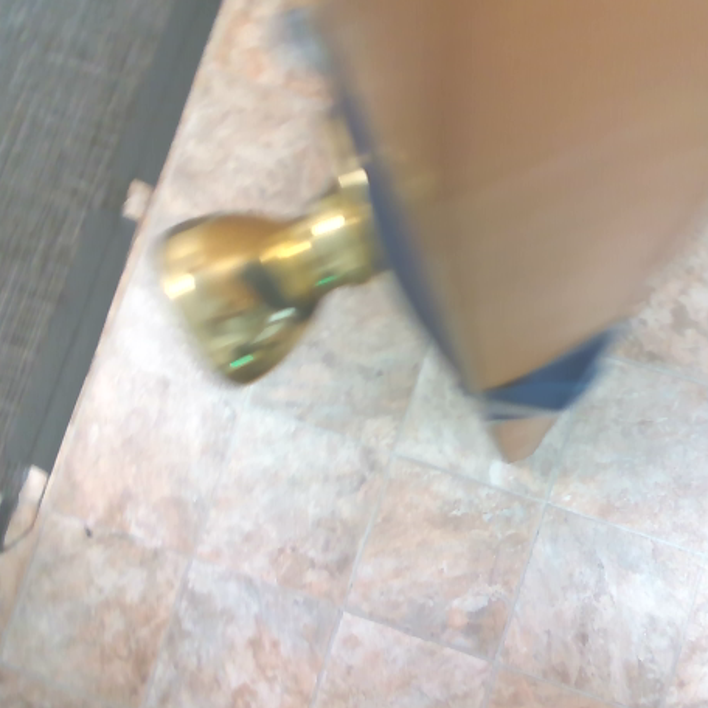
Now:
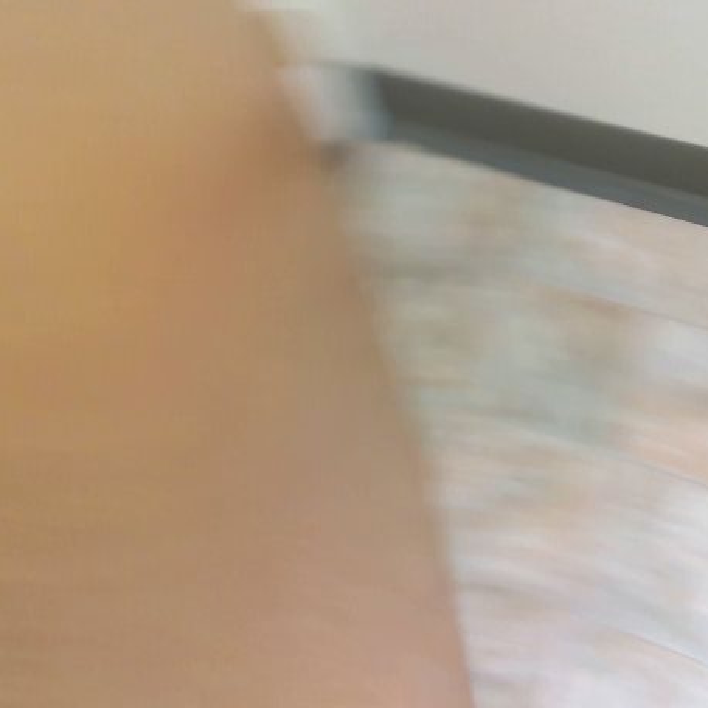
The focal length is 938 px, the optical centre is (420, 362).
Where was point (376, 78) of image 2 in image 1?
out of view
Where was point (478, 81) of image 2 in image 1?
out of view
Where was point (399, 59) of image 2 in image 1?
out of view
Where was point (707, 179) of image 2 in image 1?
out of view
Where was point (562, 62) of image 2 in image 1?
out of view
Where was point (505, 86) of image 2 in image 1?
out of view
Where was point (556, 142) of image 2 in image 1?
out of view
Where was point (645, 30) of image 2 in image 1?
out of view
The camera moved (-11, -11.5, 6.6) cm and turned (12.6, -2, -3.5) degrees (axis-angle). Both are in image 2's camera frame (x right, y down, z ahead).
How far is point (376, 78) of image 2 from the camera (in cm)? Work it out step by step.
In image 1: out of view, so can't triangulate
Depth by eye: about 129.7 cm
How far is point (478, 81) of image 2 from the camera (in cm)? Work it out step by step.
In image 1: out of view, so can't triangulate
Depth by eye: about 124.1 cm
